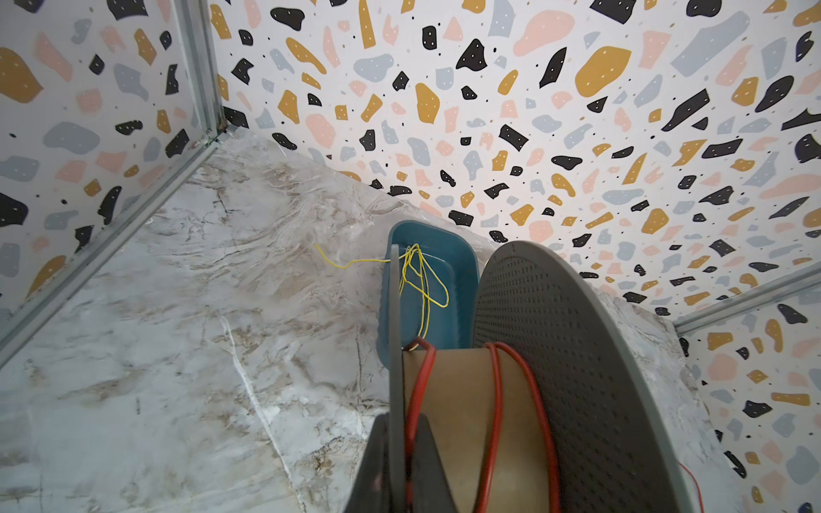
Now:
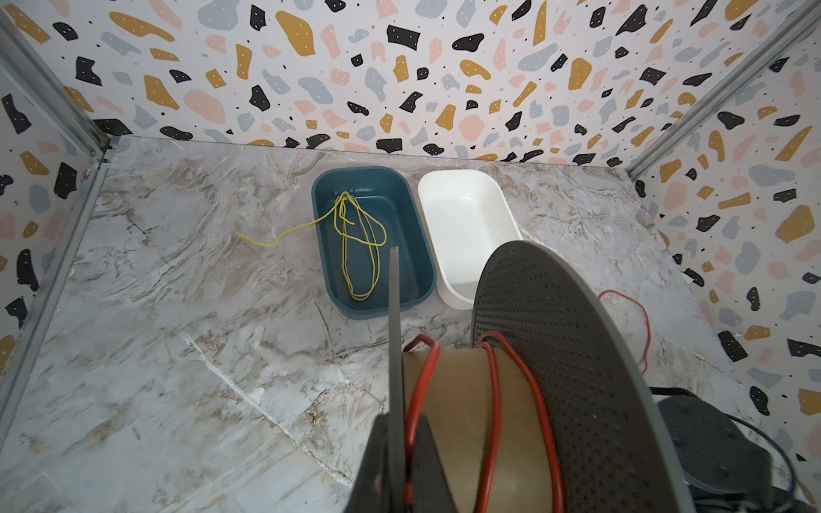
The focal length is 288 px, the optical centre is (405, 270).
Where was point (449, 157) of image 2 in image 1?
hidden
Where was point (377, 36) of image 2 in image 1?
[491, 129]
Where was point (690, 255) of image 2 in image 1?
[733, 437]
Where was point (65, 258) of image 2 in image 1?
[147, 207]
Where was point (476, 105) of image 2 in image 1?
[552, 214]
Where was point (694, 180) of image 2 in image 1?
[745, 360]
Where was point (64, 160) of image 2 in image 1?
[185, 128]
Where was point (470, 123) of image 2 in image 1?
[540, 227]
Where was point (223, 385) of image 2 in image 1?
[242, 389]
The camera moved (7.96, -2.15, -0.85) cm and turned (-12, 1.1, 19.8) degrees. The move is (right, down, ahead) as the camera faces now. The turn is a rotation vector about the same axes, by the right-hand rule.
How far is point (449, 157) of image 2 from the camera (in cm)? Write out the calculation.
Match in image 1: hidden, so can't triangulate
Estimated depth ≈ 67.0 cm
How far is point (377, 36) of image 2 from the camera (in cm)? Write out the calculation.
Match in image 1: (491, 129)
Lens distortion: small, but non-square pixels can throw off triangulation
Estimated depth ≈ 44.2 cm
